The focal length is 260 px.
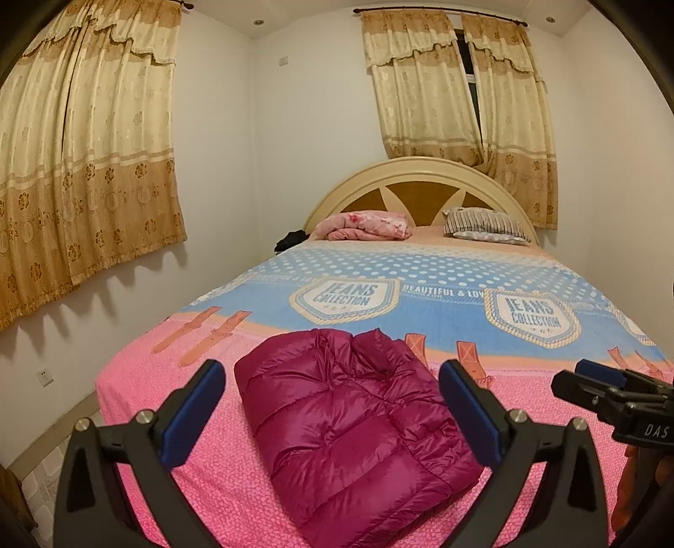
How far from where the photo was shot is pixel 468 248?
1.289 meters

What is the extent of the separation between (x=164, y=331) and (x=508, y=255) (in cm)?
154.8

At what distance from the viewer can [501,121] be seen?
53.01 inches

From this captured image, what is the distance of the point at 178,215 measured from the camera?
54.78 inches

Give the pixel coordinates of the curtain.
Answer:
[84,168]

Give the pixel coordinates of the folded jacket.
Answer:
[354, 426]

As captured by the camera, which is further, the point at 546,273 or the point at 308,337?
the point at 546,273

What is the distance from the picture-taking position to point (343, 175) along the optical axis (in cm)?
198.1

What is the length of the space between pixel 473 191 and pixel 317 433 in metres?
1.961

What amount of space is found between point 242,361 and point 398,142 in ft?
6.403

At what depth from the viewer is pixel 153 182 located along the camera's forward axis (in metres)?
1.195

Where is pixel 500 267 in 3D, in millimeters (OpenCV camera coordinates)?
(751, -82, 954)

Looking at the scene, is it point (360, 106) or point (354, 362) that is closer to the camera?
point (354, 362)

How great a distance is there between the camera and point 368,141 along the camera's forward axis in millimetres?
1817

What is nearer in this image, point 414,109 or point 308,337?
point 308,337

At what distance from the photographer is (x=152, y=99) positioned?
3.247 ft

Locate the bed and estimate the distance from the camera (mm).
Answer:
[421,269], 966 mm

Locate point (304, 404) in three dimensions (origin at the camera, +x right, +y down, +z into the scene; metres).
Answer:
(-0.028, 0.133, 0.270)

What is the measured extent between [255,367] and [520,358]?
0.511 m

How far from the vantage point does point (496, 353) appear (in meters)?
0.452
